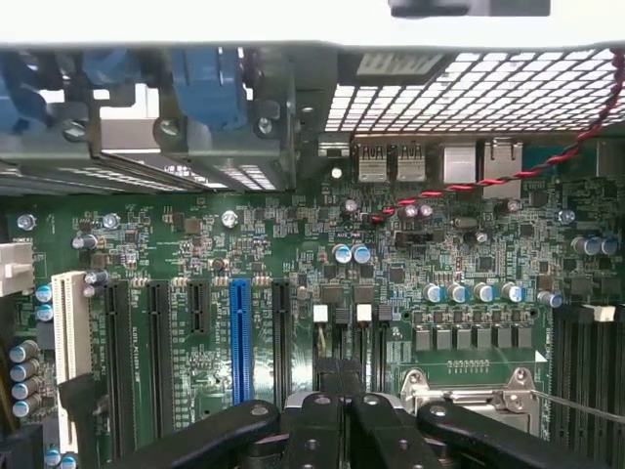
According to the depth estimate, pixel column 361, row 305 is 177 mm from the camera.
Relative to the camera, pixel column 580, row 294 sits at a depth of 195 mm.
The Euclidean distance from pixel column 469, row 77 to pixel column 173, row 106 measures 71 mm.
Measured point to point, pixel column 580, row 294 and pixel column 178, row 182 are 201 mm apart.
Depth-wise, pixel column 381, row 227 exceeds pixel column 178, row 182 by 46 mm.
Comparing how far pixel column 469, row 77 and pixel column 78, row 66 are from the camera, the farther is pixel column 469, row 77.
